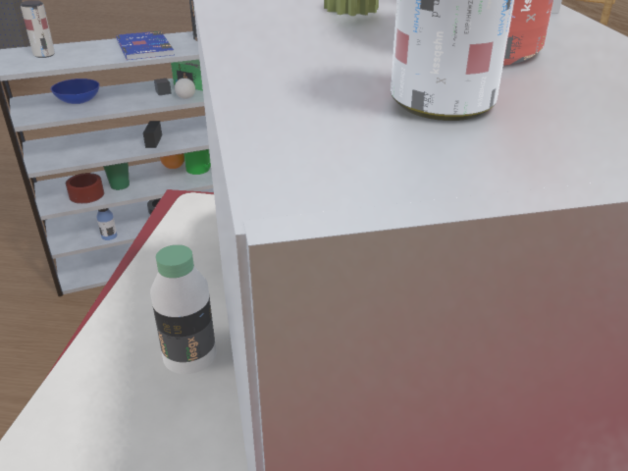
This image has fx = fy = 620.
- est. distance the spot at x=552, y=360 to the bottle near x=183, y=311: 337 millimetres.
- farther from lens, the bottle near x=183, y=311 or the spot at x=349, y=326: The bottle near x=183, y=311.
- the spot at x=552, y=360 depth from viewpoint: 276 millimetres.
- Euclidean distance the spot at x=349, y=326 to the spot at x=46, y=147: 1799 millimetres.
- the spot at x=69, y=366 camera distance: 584 millimetres.
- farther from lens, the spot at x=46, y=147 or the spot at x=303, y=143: The spot at x=46, y=147.
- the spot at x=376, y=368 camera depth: 255 millimetres.
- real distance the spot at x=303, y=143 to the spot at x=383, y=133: 37 millimetres.
